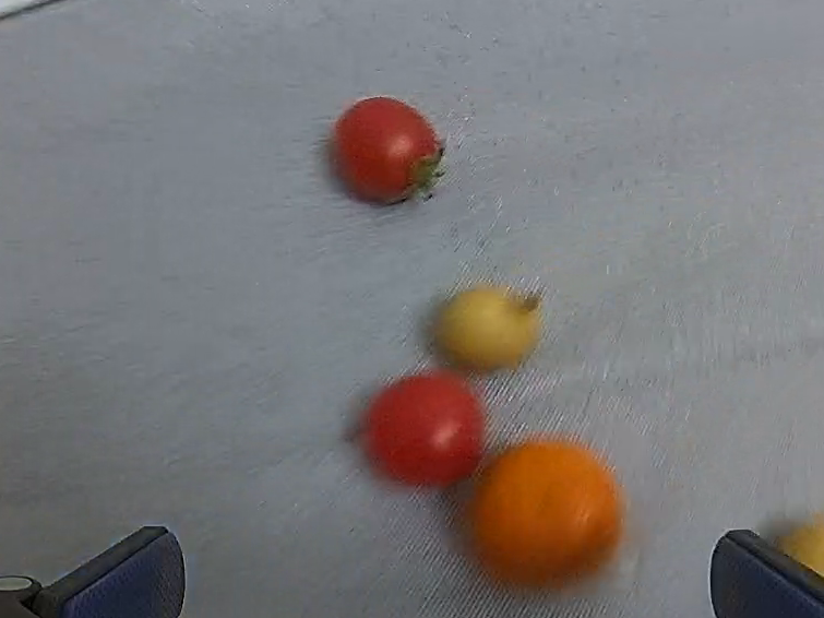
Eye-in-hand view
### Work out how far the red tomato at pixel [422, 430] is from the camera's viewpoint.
19.9 centimetres

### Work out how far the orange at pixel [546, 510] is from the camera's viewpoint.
18.3 centimetres

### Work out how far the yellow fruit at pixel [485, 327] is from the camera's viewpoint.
21.3 centimetres

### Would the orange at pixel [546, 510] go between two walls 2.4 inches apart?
yep

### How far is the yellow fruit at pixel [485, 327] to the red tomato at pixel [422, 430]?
3.3 centimetres

